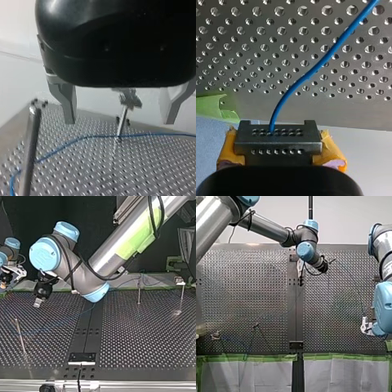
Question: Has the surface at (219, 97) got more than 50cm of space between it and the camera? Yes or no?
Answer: No.

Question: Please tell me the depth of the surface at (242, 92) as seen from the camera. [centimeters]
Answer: About 31.8cm.

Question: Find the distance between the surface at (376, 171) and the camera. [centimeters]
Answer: About 54.3cm.

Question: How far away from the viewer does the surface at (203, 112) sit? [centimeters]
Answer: About 34.7cm.

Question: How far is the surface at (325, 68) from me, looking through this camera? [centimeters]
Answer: About 26.5cm.

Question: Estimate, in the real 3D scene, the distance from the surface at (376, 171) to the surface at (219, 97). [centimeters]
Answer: About 38.5cm.

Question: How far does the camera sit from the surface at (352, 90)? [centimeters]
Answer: About 28.7cm.

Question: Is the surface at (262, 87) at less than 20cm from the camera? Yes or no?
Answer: No.

